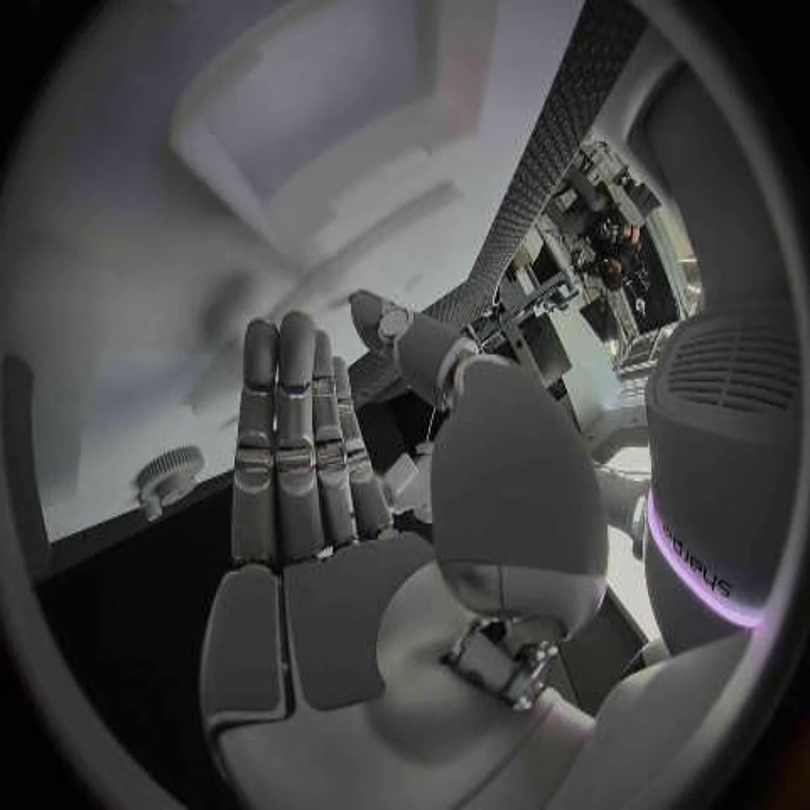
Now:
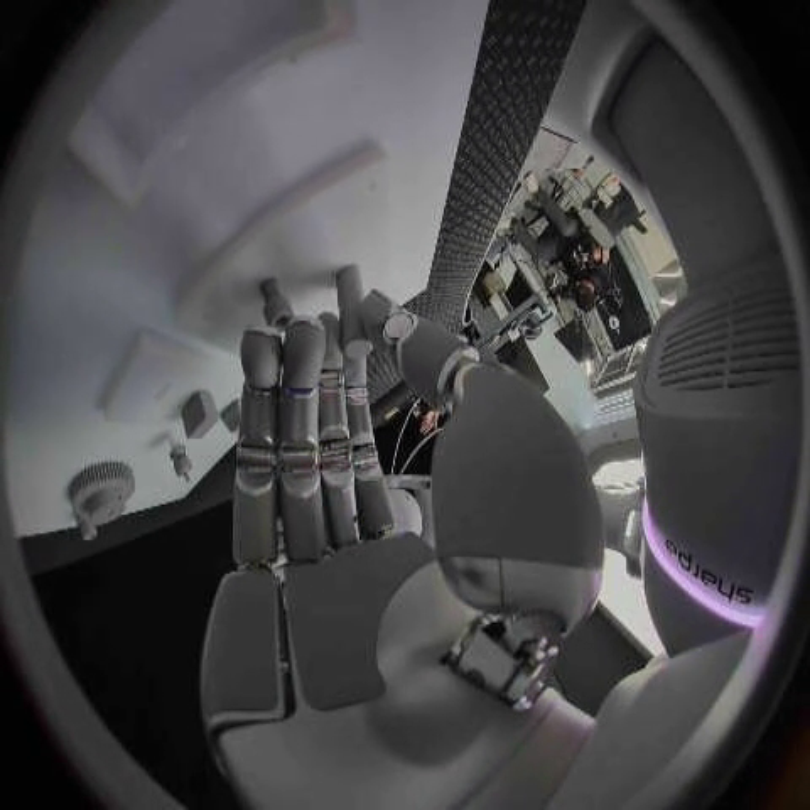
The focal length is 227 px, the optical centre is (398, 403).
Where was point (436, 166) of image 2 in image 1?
[493, 191]
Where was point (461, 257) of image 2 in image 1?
[497, 252]
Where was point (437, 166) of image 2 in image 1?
[494, 190]
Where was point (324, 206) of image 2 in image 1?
[405, 232]
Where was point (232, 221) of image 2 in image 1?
[332, 247]
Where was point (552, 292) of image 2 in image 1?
[579, 267]
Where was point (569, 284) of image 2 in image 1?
[596, 261]
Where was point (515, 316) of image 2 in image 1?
[541, 292]
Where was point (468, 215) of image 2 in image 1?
[510, 219]
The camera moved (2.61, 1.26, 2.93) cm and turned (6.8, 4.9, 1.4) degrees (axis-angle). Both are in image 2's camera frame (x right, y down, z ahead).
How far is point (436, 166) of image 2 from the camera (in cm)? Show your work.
Same point in image 1: (493, 191)
Lens distortion: too large to triangulate
Depth by eye ≈ 10.1 cm
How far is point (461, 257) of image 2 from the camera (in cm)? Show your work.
Same point in image 1: (497, 252)
Lens distortion: too large to triangulate
Depth by eye ≈ 23.4 cm
